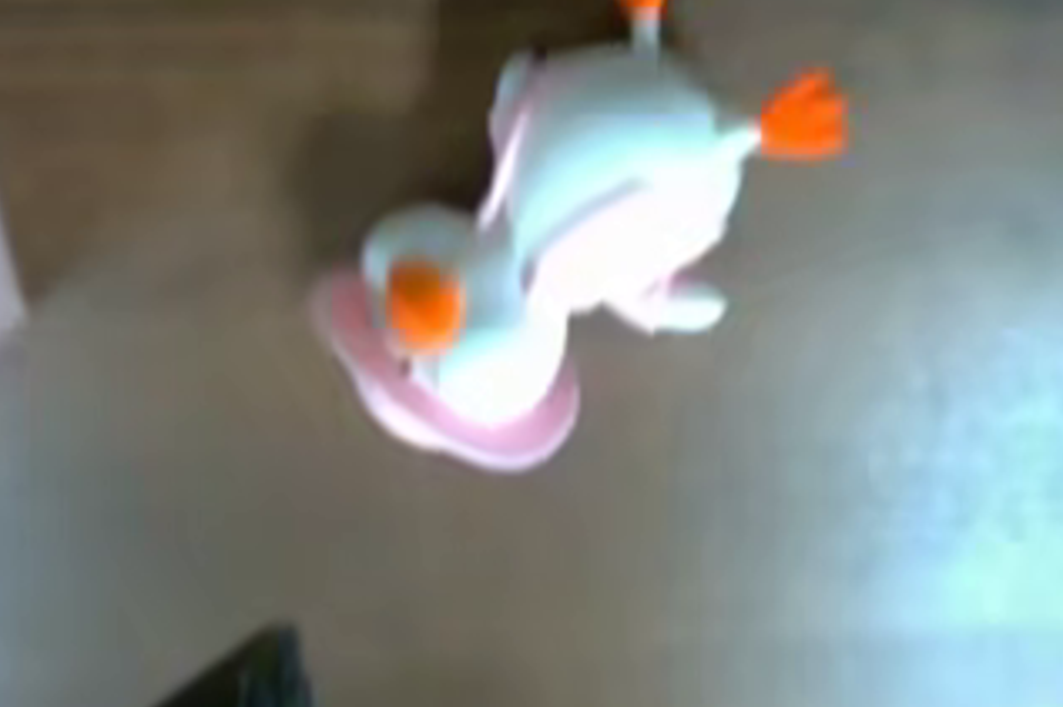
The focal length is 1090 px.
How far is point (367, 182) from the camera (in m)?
0.273
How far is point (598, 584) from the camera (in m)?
0.325
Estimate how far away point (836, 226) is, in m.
0.284
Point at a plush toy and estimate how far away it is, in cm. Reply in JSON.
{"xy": [464, 289], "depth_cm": 24.2}
